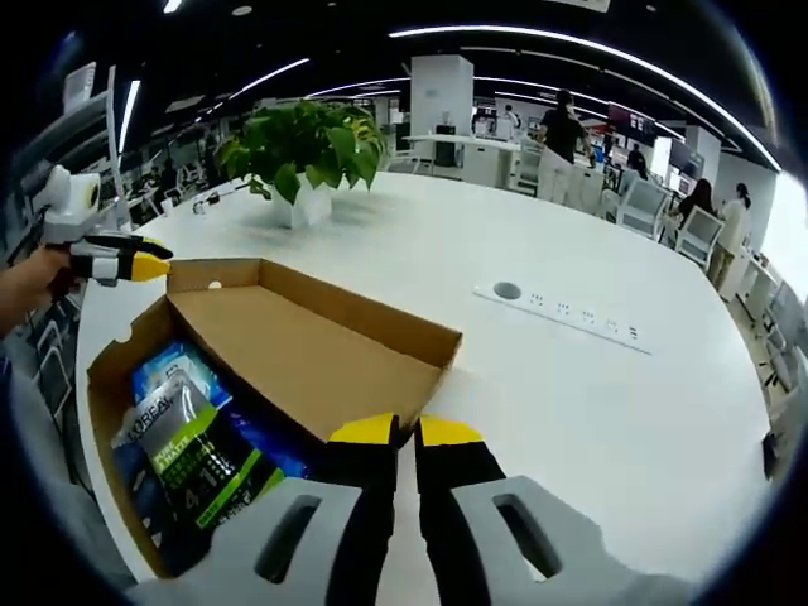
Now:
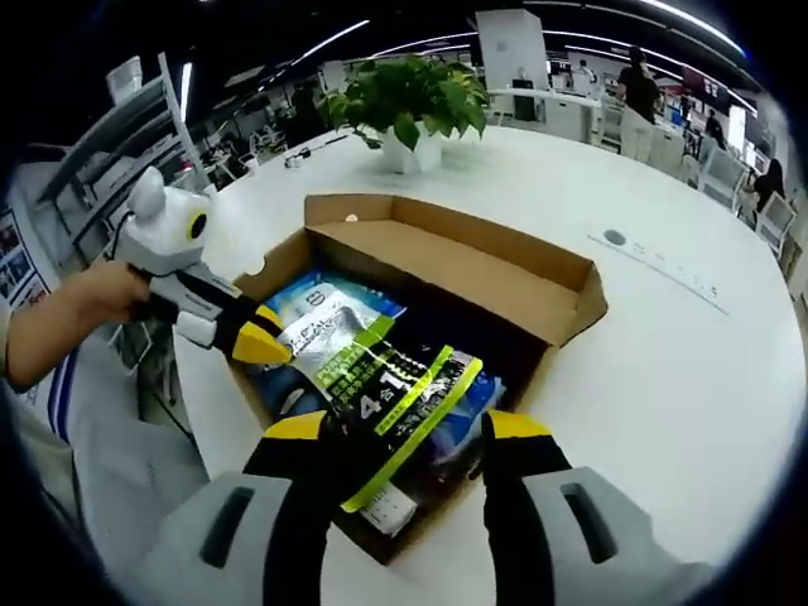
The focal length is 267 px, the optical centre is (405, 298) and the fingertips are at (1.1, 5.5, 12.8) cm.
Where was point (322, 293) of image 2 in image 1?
[179, 367]
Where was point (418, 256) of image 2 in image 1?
[264, 337]
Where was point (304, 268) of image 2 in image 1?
[168, 338]
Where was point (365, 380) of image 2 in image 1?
[189, 472]
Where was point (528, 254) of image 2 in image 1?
[389, 328]
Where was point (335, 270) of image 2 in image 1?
[192, 344]
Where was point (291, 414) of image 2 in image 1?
[139, 492]
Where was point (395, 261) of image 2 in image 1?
[221, 346]
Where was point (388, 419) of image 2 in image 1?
[205, 515]
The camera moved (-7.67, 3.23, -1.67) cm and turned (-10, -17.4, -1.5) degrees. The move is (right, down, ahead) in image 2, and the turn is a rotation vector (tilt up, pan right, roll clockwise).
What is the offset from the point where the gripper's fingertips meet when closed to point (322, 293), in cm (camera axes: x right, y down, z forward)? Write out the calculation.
Same point in image 1: (179, 367)
Lens distortion: too large to triangulate
Depth by eye ≈ 28.2 cm
Right of the camera ≈ -9.0 cm
Down from the camera ≈ -0.5 cm
From the fingertips = (right, down, depth) − fingertips = (-9.0, -0.5, 28.2) − (1.1, 5.5, 12.8) = (-10.1, -6.0, 15.4) cm
Is that point where the fingertips would close? no
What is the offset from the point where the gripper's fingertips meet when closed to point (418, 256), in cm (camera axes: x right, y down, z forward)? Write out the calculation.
Same point in image 1: (264, 337)
Lens distortion: too large to triangulate
Depth by eye ≈ 24.8 cm
Right of the camera = (x − centre x) × depth ÷ focal length = (418 − 405) × 24.8 ÷ 267 = 1.2 cm
Down from the camera = (y − centre y) × depth ÷ focal length = (256 − 298) × 24.8 ÷ 267 = -3.9 cm
From the fingertips = (right, down, depth) − fingertips = (1.2, -3.9, 24.8) − (1.1, 5.5, 12.8) = (0.1, -9.4, 12.0) cm
Is that point where the fingertips would close? no
